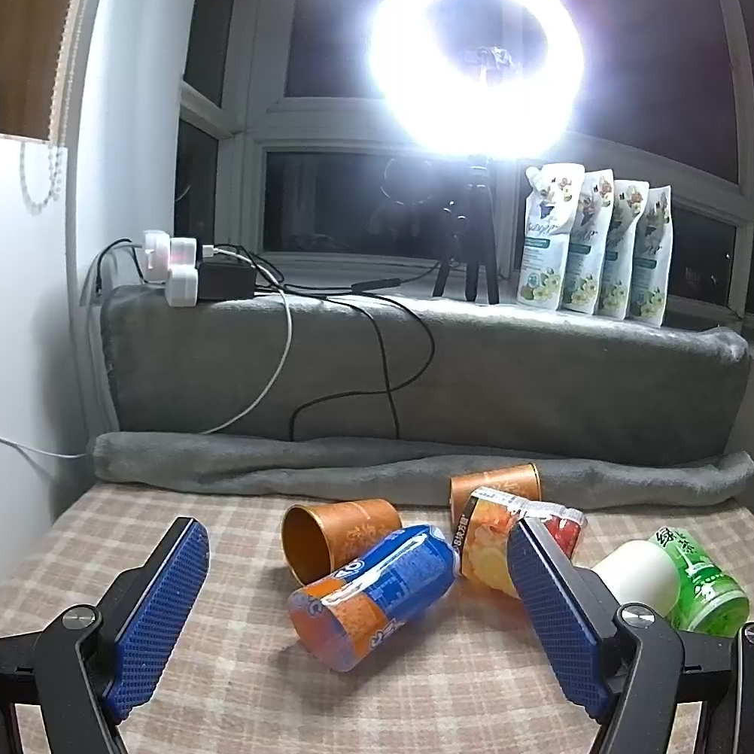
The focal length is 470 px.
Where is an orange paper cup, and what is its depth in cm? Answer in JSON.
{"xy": [342, 536], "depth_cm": 34.3}
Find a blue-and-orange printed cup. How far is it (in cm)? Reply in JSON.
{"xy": [373, 596], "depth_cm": 28.2}
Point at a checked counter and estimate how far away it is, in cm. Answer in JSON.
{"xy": [247, 728], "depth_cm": 22.8}
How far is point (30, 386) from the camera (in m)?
0.419
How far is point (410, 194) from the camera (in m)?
1.164
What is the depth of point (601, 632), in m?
0.069
